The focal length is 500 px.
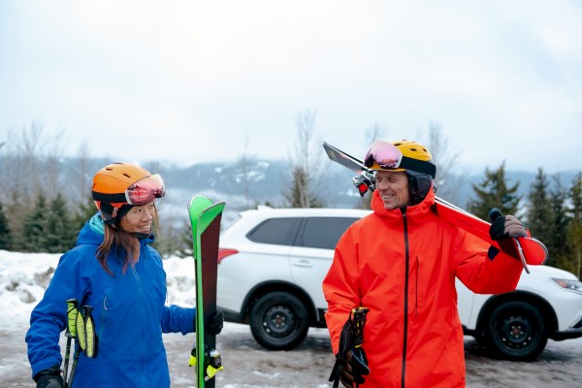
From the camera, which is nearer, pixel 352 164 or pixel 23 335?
pixel 352 164

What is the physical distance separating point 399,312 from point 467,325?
15.0ft

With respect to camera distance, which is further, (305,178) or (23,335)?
(305,178)

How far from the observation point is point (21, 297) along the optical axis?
958 cm

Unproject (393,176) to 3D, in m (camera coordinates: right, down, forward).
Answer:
(0.52, -0.09, 2.52)

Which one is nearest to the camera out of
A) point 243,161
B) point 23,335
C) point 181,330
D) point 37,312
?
point 37,312

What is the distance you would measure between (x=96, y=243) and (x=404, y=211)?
4.99 feet

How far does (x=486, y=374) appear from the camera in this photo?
19.1 feet

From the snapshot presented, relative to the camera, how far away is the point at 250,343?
738 centimetres

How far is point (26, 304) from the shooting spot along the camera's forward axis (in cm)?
942

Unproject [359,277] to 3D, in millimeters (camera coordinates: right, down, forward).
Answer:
(339, 415, 2473)

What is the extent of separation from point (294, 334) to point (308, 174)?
28510 mm

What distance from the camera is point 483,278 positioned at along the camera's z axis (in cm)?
230

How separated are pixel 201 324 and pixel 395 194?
116cm

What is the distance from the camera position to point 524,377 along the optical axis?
575cm

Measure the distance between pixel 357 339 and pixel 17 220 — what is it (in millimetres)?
27730

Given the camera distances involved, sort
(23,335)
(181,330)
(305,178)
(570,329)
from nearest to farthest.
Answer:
1. (181,330)
2. (570,329)
3. (23,335)
4. (305,178)

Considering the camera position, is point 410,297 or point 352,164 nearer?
point 410,297

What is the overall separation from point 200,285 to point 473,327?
501cm

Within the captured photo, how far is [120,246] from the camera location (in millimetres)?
2506

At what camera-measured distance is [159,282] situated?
2.61 metres

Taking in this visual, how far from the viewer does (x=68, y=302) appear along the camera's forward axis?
7.26 ft

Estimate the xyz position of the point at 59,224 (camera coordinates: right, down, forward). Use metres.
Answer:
(-10.08, 1.33, 21.77)
